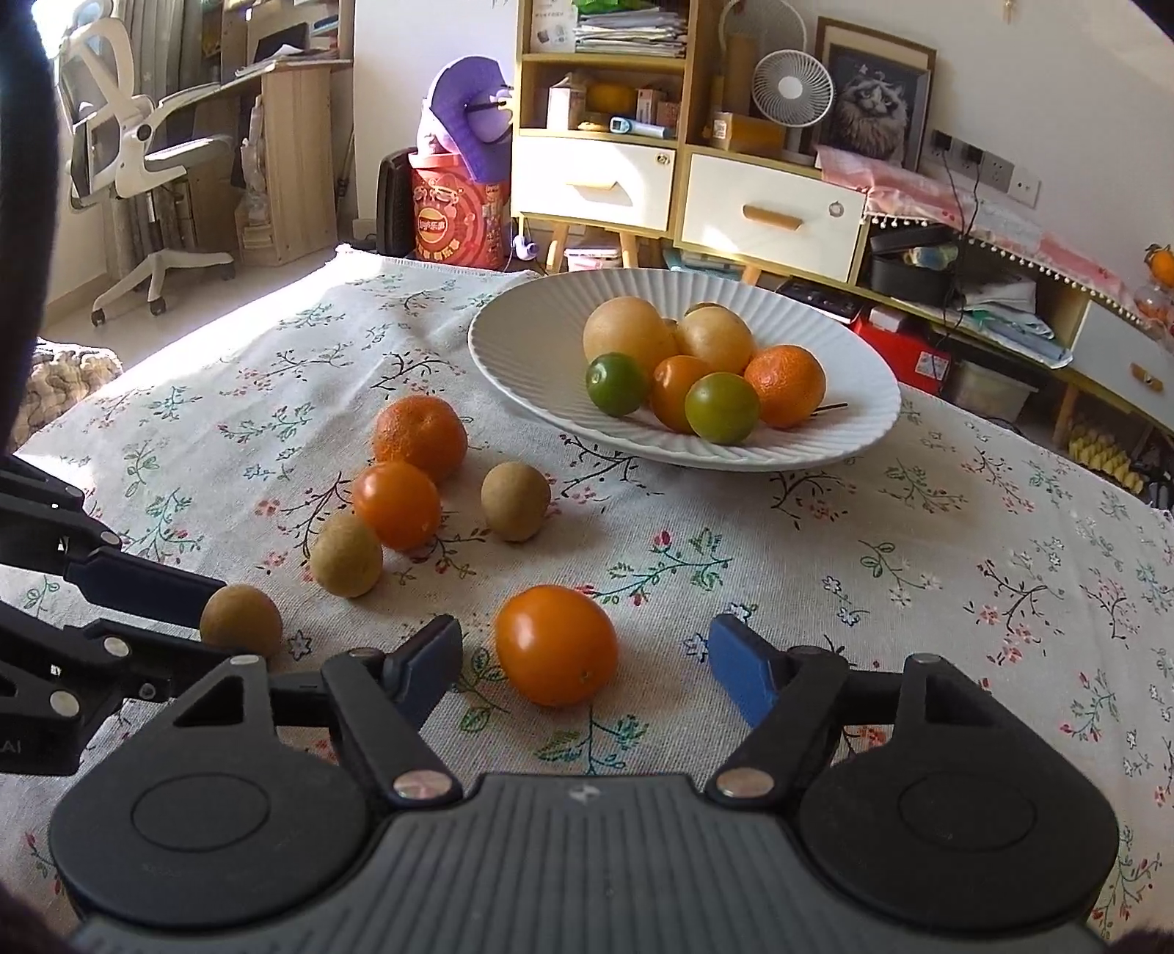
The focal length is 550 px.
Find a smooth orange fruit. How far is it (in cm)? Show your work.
Pixel: (556, 643)
Edge pixels: (536, 586), (576, 704)
Size in pixels = sqrt((576 - 536)**2 + (704 - 586)**2) = 125 px
True size ~ 3.3 cm
Depth = focal length * true size / size in pixels = 550 * 3.3 / 125 = 14.5 cm
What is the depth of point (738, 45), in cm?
80.7
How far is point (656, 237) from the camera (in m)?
1.05
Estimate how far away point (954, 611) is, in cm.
17.4
